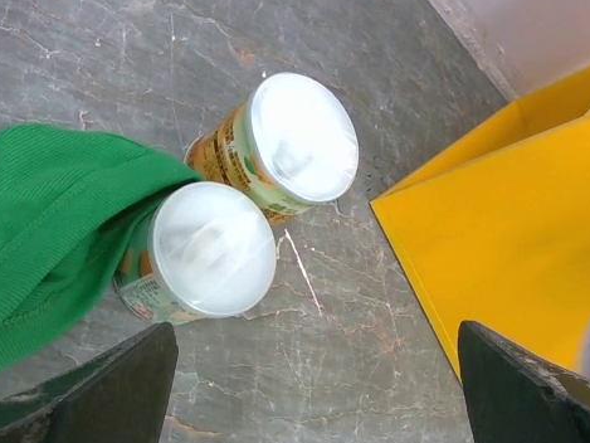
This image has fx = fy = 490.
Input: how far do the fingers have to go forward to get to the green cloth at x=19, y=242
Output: Close to 2.5 inches.
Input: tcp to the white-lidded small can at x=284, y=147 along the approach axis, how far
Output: 5.5 inches from the fingertips.
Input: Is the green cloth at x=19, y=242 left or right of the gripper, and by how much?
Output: 5.0 inches left.
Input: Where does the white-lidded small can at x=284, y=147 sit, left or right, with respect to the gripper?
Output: Left, I think.
